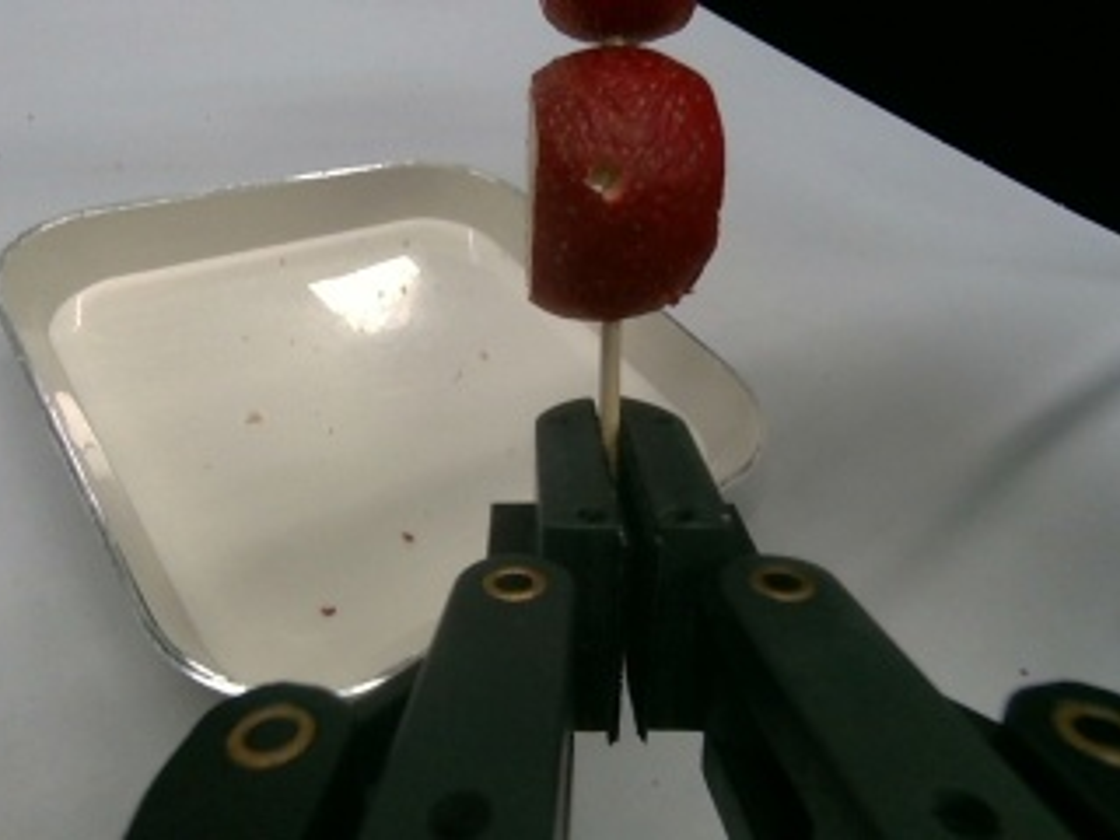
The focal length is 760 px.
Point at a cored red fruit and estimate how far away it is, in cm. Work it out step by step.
Position in the image: (624, 117)
Edges: (533, 183), (722, 183)
Size in pixels = 722 - 533 = 189 px
True size ≈ 2.1 cm
Depth = focal length * true size / size in pixels = 760 * 2.1 / 189 = 8.4 cm
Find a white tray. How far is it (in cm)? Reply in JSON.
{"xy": [295, 358], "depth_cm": 19.6}
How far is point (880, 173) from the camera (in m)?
0.39
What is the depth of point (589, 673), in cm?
7.7
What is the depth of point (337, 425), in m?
0.18
